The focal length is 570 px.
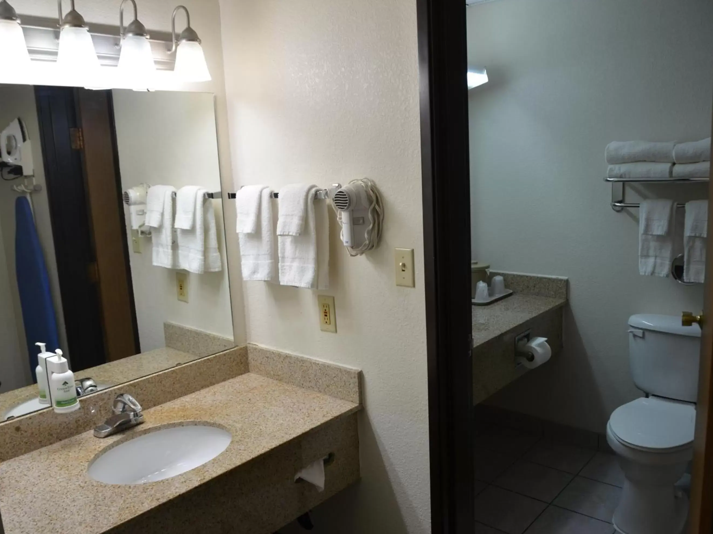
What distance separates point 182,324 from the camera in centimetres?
203

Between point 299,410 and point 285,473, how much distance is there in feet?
0.68

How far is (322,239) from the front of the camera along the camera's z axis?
1784mm

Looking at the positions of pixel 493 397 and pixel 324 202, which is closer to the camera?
pixel 324 202

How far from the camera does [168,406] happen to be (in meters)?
1.91

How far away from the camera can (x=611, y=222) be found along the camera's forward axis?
108 inches

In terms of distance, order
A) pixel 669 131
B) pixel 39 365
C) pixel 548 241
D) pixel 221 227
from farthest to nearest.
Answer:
pixel 548 241
pixel 669 131
pixel 221 227
pixel 39 365

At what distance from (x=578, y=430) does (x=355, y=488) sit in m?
1.64

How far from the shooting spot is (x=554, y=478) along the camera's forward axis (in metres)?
2.76

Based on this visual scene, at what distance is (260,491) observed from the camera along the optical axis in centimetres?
158

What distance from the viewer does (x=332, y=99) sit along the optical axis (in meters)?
1.73

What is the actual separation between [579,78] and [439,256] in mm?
1718

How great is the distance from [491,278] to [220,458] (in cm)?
203

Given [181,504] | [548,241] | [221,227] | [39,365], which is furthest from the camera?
[548,241]

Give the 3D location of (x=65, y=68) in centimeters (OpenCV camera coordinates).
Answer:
(-82, -56, 162)

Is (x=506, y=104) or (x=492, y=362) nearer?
(x=492, y=362)

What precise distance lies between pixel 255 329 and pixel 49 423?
738 millimetres

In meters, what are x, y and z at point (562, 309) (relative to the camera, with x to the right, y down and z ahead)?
(1.07, 0.22, 2.96)

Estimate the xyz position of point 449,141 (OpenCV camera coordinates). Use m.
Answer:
(0.25, -0.33, 1.52)

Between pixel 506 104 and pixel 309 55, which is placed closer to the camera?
pixel 309 55

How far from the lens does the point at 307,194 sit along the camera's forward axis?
1.76 m

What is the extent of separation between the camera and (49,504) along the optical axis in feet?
4.41

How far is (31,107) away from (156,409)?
3.27 ft
